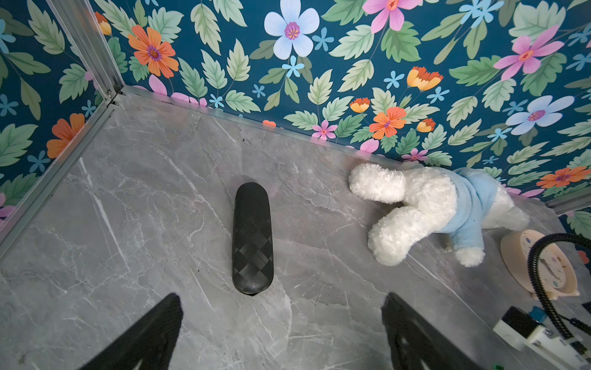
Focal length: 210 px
Input: Before I do anything, I need to know how wide the black oblong case is. In centimetres, please. Just the number.
Output: 5.9
